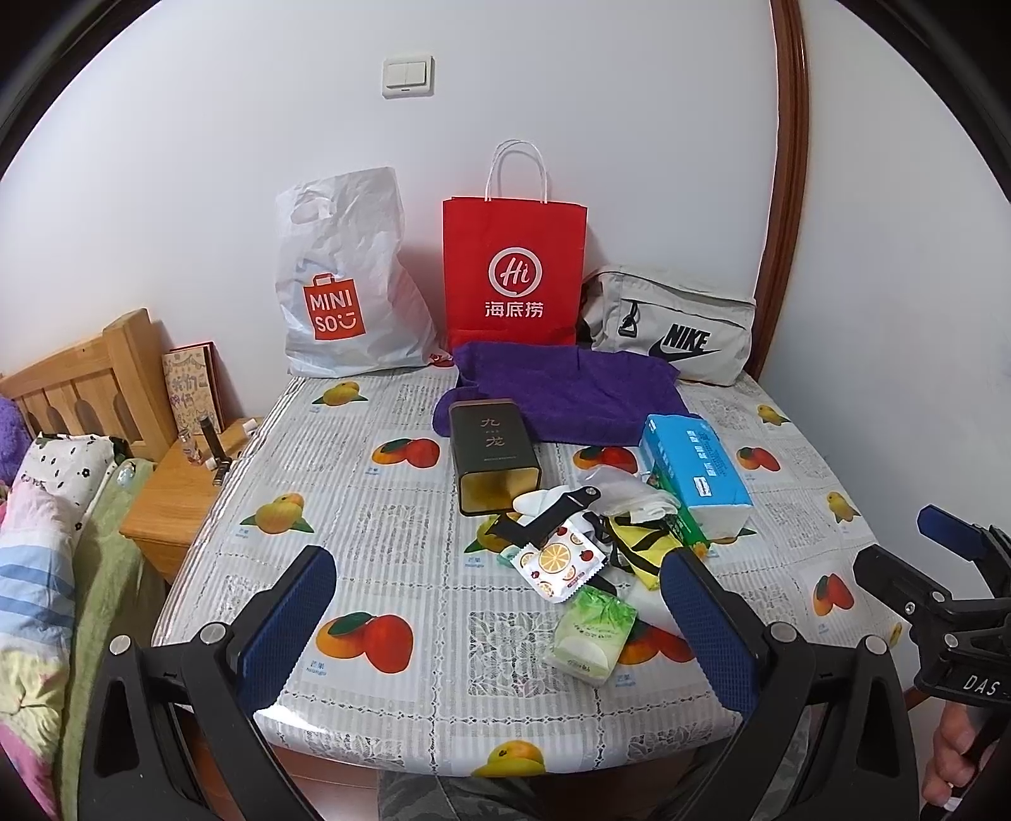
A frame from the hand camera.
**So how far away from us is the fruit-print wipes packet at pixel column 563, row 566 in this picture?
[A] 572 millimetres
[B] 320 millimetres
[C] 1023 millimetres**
B

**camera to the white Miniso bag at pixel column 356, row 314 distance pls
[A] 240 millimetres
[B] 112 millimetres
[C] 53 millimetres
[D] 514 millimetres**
D

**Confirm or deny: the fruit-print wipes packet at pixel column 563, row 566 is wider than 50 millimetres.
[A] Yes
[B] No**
A

